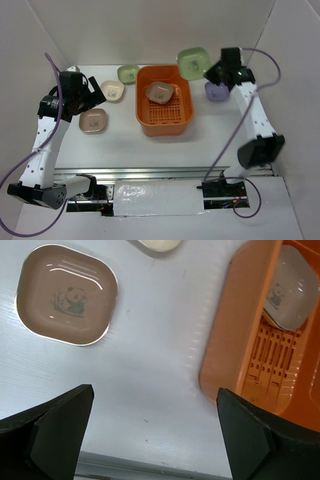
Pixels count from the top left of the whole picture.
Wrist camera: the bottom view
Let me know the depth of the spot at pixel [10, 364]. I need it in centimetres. About 37.9 cm from the camera.
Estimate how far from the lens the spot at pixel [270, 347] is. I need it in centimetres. Estimated at 50.3 cm.
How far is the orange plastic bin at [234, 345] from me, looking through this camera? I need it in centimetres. The depth is 35.1 cm.
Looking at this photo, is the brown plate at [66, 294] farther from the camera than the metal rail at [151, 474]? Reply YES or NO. NO.
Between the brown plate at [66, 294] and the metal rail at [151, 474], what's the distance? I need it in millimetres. Around 383 mm, point to point.
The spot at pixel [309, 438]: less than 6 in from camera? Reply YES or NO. YES.
